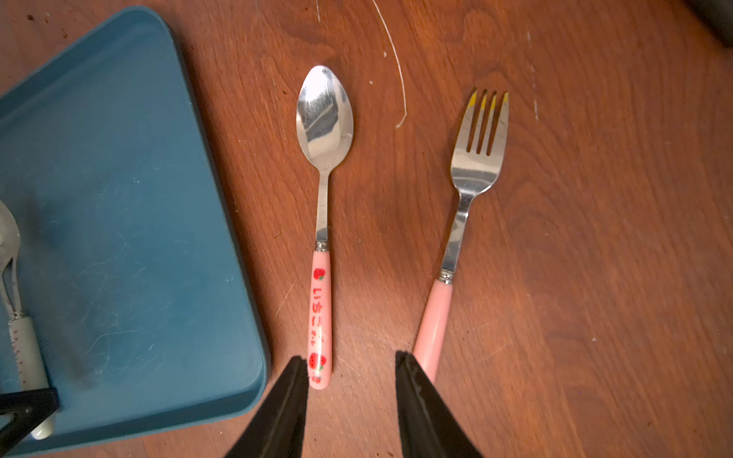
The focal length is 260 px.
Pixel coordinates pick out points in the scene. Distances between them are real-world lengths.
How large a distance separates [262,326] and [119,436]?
0.474 feet

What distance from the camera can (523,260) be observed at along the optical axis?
0.136 m

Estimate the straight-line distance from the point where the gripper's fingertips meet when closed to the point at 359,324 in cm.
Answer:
6.3

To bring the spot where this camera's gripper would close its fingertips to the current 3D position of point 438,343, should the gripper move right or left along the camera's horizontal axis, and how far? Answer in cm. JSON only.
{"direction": "right", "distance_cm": 4.5}

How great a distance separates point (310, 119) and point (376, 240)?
0.075 metres

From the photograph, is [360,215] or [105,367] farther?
[105,367]

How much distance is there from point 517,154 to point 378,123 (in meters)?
0.076

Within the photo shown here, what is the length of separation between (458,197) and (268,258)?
4.83 inches

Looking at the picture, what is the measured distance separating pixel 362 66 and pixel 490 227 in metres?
0.113

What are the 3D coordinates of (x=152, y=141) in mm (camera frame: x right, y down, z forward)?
(-143, -55, 182)

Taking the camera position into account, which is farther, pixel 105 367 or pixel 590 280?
pixel 105 367

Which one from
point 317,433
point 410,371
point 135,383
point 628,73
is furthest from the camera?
point 135,383

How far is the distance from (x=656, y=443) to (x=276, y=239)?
0.225m

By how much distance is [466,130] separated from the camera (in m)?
0.132

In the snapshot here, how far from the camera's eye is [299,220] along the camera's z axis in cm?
16.4

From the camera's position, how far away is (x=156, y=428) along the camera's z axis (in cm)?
18.4

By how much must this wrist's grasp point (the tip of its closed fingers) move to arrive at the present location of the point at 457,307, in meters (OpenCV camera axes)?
(0.057, -0.007, 0.049)

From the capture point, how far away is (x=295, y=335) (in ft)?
0.551

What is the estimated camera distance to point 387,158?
150 millimetres

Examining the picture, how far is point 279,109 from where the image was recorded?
6.45 inches

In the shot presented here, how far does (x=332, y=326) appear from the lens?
0.161 meters

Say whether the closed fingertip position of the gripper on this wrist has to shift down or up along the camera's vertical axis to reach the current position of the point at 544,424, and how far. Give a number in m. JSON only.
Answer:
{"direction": "down", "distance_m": 0.049}

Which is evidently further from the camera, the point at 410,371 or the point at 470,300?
the point at 470,300

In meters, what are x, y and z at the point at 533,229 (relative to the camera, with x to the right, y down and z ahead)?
(0.094, 0.002, 0.134)

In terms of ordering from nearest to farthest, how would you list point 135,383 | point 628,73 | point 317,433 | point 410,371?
point 410,371
point 628,73
point 317,433
point 135,383

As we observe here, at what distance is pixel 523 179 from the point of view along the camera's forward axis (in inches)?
5.30

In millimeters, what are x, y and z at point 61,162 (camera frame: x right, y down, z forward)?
(-230, -46, 201)
